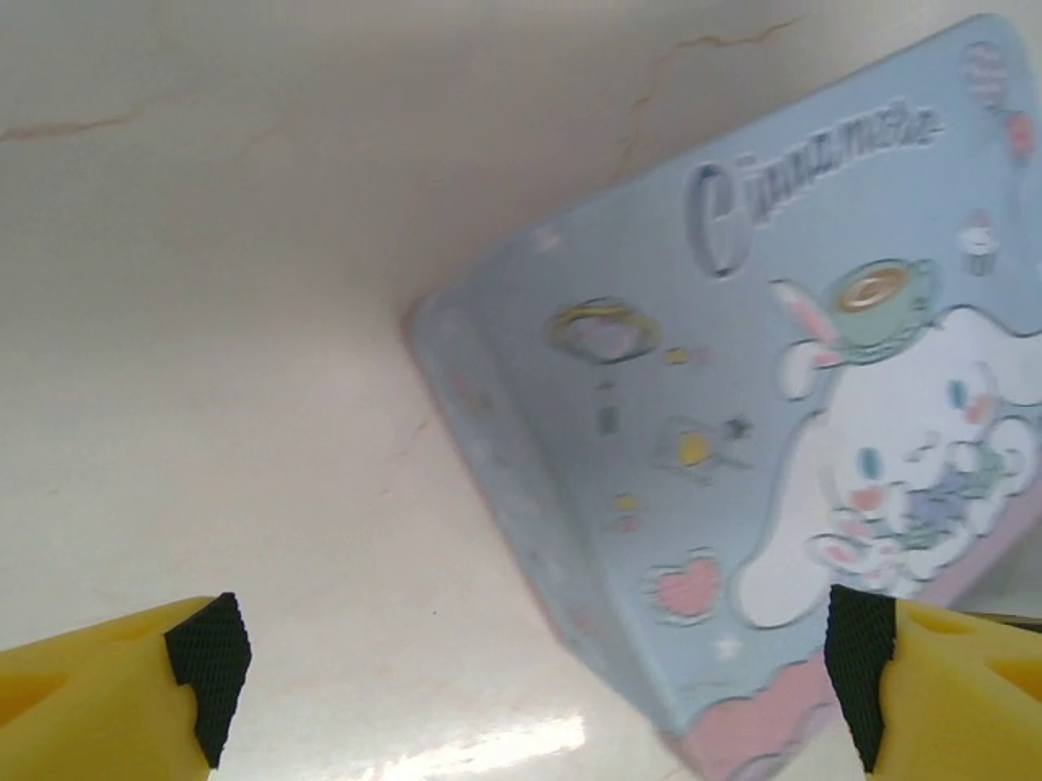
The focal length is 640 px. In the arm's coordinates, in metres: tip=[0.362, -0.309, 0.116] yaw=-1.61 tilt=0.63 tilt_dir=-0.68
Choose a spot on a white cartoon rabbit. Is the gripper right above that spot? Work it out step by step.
White cartoon rabbit: at (906, 423)
Where the gripper would land: (395, 526)
Offset right in the picture: about 0.109 m
Offset up in the picture: about 0.028 m
Picture right, in the arm's axes = (cos(yaw), sin(yaw)) = (cos(-1.61), sin(-1.61)) = (-0.039, -0.999)
Picture up, in the arm's axes = (-sin(yaw), cos(yaw)) = (0.999, -0.039)
Move = offset right * picture right + offset up * picture up = 0.109 * (-0.039, -0.999) + 0.028 * (0.999, -0.039) = (0.024, -0.110) m
Target = tip + move = (0.362, -0.309) + (0.024, -0.110) = (0.386, -0.419) m
Distance to move = sqrt(0.024^2 + (-0.110)^2) = 0.113 m
Lined up (within 0.02 m)? 0.113 >= 0.02, so no
